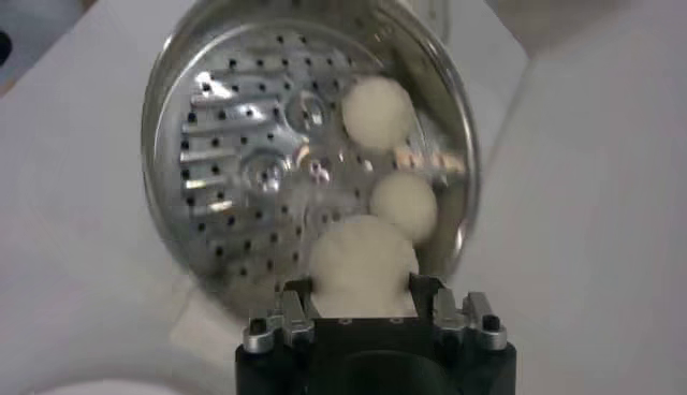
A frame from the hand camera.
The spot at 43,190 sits 36.1 cm from the camera.
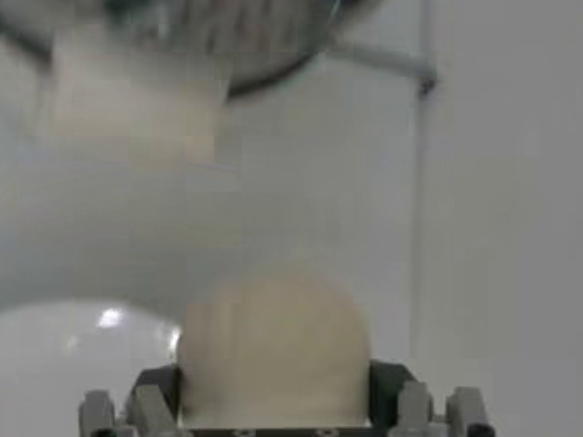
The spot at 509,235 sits 47.6 cm from the camera.
